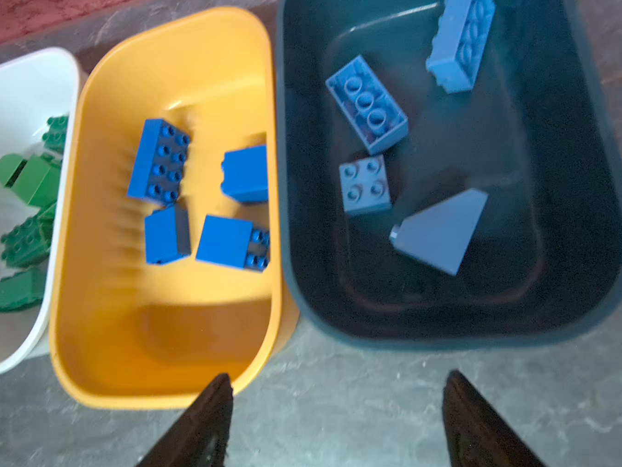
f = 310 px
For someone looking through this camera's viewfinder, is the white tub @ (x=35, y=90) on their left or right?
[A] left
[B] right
A
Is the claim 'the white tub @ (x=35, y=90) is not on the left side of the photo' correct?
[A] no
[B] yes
A
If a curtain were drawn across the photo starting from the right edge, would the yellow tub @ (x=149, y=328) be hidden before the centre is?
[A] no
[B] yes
A
